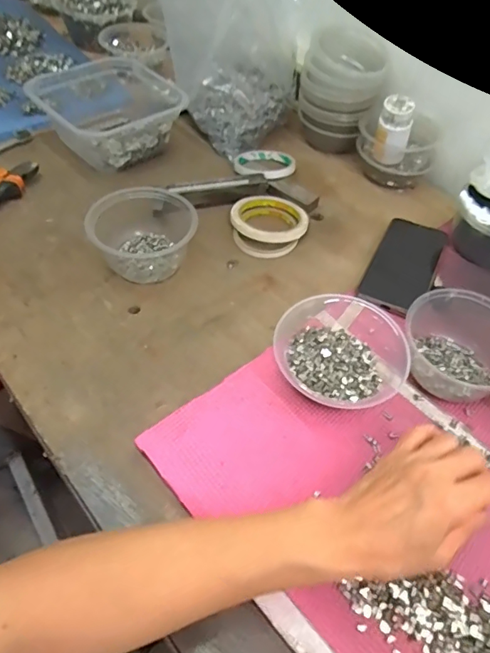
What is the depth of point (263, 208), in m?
0.631
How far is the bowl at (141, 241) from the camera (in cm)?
56.4
